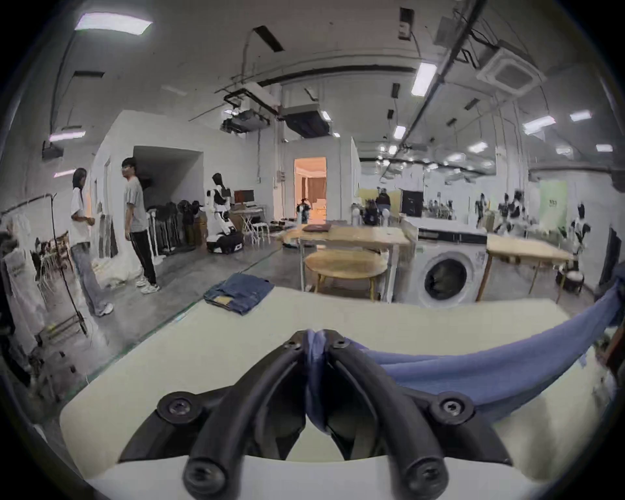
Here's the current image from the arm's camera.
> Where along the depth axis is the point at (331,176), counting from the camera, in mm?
5694 millimeters
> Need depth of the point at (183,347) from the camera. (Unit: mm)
447 millimeters
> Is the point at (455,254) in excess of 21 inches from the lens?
Yes
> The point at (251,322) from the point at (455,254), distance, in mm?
1275 millimeters
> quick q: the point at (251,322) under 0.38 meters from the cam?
No
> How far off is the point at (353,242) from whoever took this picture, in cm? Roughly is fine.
123 centimeters
